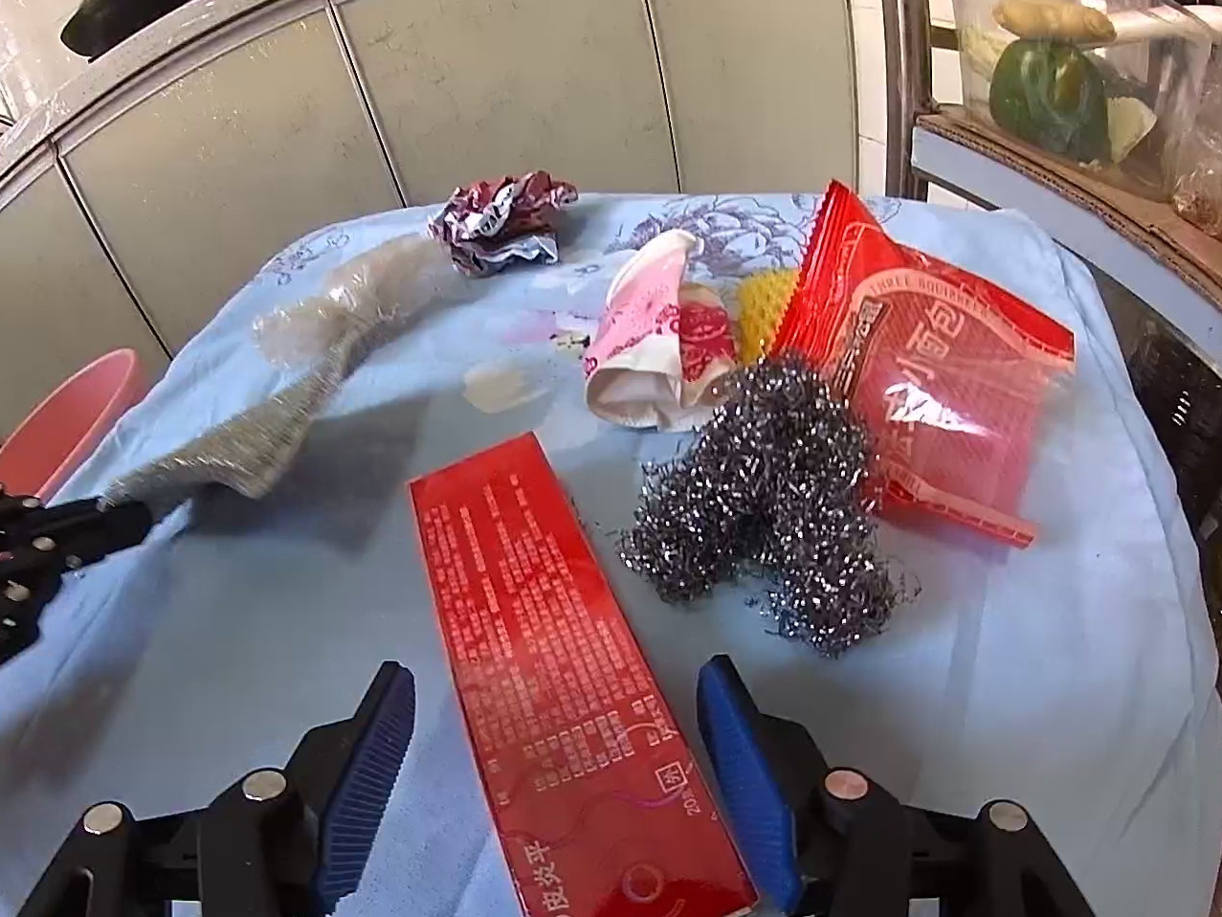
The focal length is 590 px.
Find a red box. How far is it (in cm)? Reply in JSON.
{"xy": [613, 838], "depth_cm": 9.5}
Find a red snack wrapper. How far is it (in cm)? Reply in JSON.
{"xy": [948, 368], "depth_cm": 11.6}
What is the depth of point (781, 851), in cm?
6.6
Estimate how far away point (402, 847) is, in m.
0.122
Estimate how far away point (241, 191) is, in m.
0.591
